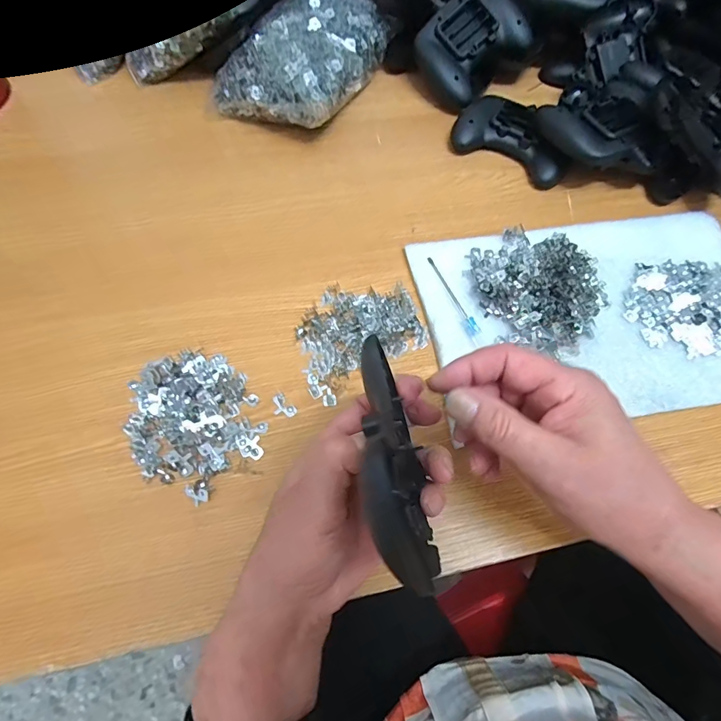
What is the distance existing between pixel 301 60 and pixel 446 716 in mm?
573

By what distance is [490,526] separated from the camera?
0.293 m

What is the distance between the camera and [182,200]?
407 mm

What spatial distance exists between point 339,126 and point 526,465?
0.412 m

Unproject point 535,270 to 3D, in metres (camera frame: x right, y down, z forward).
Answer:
(0.148, -0.076, 0.350)

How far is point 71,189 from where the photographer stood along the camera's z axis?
0.437 m

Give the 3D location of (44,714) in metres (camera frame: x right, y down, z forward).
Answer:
(-0.675, 0.760, 0.905)

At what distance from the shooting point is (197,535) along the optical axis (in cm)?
29.2

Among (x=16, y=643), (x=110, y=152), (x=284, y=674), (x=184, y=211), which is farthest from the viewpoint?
(x=110, y=152)

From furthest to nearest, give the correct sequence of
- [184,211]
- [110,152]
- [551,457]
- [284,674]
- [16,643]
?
[110,152]
[184,211]
[16,643]
[284,674]
[551,457]

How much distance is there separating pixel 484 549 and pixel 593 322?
0.681ft

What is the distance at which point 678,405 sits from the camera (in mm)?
327

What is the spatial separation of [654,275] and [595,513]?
0.940 feet

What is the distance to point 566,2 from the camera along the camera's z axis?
44.6 cm

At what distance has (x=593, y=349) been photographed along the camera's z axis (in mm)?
343

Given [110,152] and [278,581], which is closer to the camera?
[278,581]

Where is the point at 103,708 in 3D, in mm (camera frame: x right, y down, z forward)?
(-551, 751, 904)

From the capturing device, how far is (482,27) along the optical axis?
45.3cm

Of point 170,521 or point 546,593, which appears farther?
point 546,593

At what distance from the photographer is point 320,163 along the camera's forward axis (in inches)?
17.05

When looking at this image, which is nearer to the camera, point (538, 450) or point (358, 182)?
point (538, 450)

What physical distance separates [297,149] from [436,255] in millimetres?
191

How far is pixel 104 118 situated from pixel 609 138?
0.517 meters
